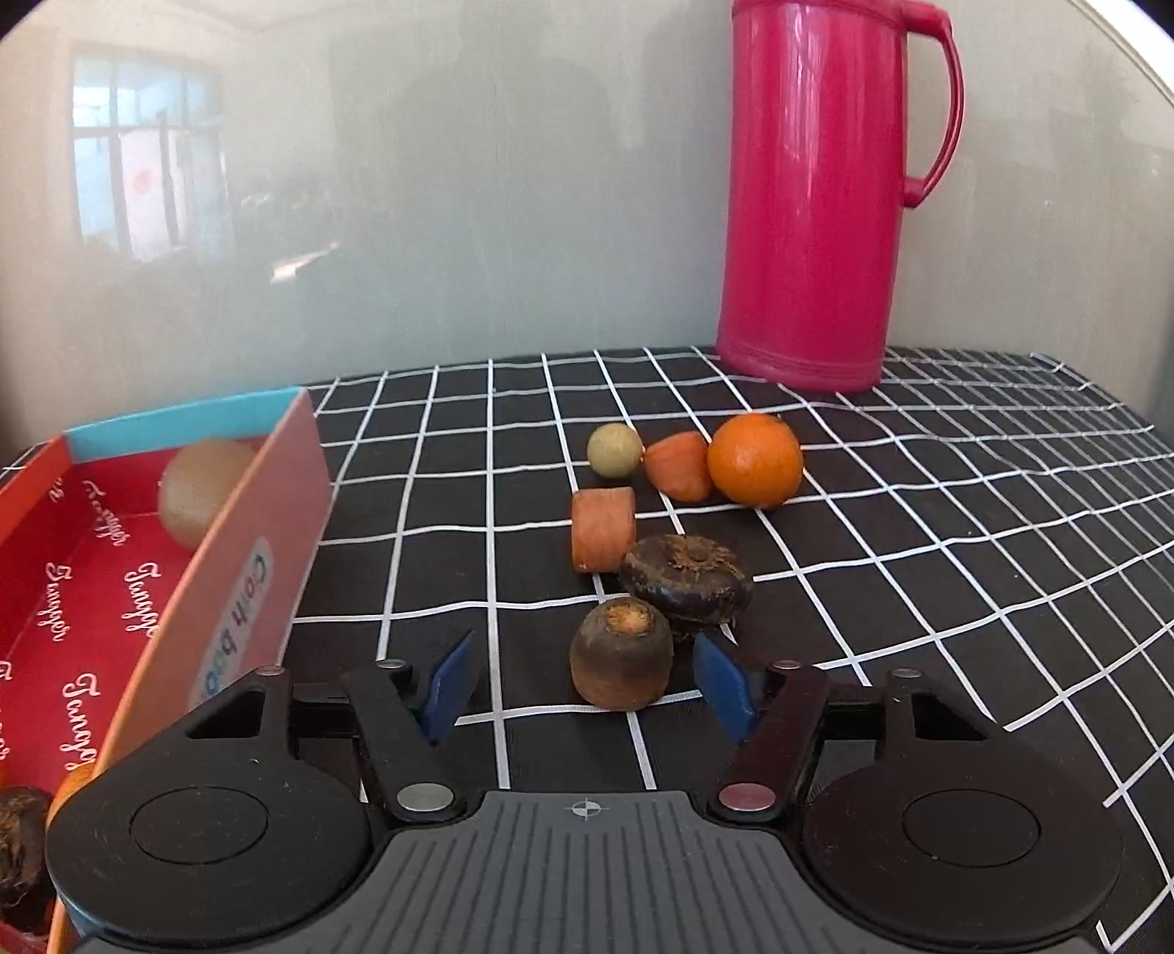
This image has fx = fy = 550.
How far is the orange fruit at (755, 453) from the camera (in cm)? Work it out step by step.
Physical span ≈ 4.1 cm
Endpoints: (755, 413), (755, 506)
Apparent span = 506 - 413 = 93 px
Distance from the camera = focal length × physical span / apparent span = 550 × 4.1 / 93 = 24.2 cm
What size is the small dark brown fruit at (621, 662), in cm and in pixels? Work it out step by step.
Physical span ≈ 3.3 cm
Endpoints: (621, 598), (621, 710)
Apparent span = 710 - 598 = 112 px
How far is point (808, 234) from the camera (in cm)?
30.9
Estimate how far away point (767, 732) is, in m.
0.07
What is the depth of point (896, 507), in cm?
23.9
